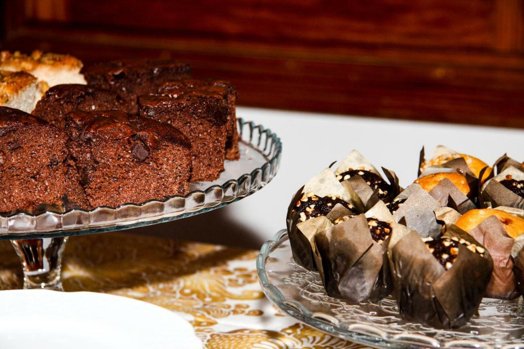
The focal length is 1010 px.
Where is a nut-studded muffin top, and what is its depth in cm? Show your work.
Position in the image: (318, 206)
Endpoints: (293, 207), (351, 204)
Apparent size = √((351 - 293)² + (207 - 204)²) = 58 px
Physical size ≈ 3.8 cm
Distance from the camera = focal length × physical size / apparent size = 1010 × 3.8 / 58 = 66.2 cm
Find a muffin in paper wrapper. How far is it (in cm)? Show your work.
Position in the image: (436, 281)
Endpoints: (387, 250), (478, 305)
Apparent size = √((478 - 387)² + (305 - 250)²) = 106 px
Physical size ≈ 6.1 cm
Distance from the camera = focal length × physical size / apparent size = 1010 × 6.1 / 106 = 58.1 cm
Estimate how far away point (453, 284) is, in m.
0.580
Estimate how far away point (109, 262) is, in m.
0.889
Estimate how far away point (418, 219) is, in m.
0.633
